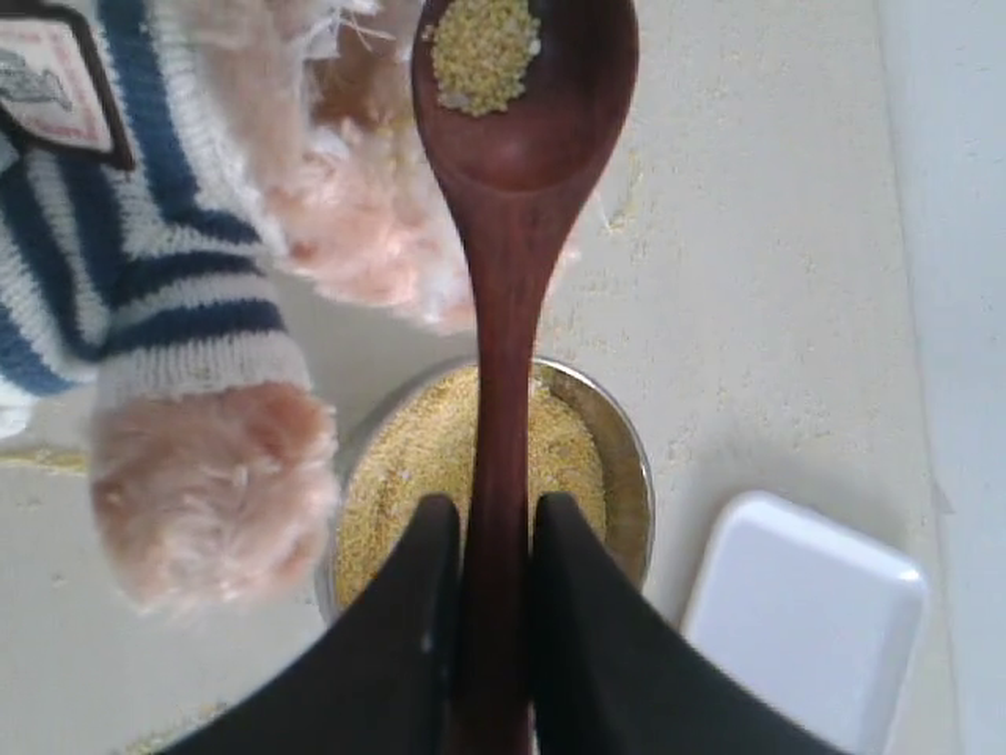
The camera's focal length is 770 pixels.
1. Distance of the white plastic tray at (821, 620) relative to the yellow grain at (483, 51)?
45.2cm
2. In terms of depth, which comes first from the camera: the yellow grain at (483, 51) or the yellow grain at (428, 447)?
the yellow grain at (483, 51)
